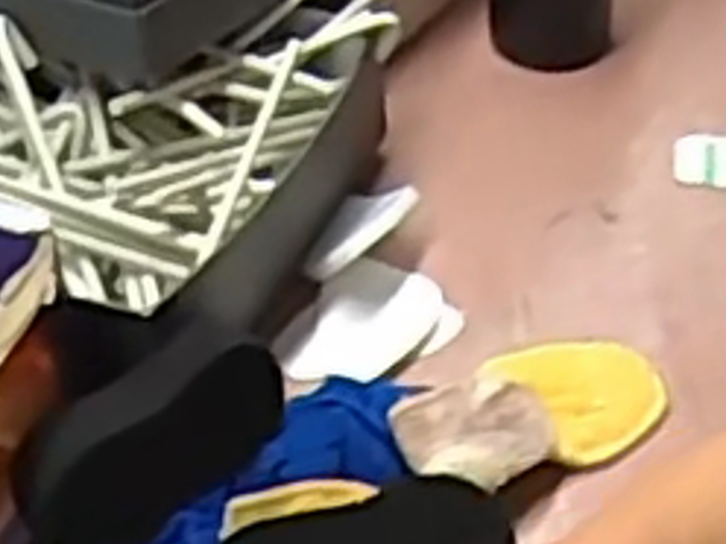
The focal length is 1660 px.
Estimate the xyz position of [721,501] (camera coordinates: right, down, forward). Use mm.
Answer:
(87, 56, 401)

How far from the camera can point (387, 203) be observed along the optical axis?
861 millimetres

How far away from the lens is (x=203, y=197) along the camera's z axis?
0.826 m

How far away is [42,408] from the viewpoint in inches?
28.83

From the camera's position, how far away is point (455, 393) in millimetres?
788

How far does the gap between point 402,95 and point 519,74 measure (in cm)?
8.2

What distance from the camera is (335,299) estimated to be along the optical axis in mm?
870

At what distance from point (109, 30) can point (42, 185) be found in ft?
0.262

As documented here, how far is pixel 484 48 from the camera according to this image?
3.399ft

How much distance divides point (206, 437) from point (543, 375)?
0.554 feet

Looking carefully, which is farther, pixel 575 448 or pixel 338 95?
pixel 338 95

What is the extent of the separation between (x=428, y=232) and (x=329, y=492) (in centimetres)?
20.3

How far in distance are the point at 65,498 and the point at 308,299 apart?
0.201m

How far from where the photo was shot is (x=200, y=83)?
0.861 metres

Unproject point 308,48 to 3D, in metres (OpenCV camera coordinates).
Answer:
(-0.028, -0.116, 0.858)

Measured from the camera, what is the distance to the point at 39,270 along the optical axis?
2.301ft

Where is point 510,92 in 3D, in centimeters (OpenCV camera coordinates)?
(9.1, -11.1, 101.7)

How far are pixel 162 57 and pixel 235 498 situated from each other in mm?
222

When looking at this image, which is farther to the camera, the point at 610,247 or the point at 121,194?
the point at 610,247

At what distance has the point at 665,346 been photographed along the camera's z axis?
0.847 metres
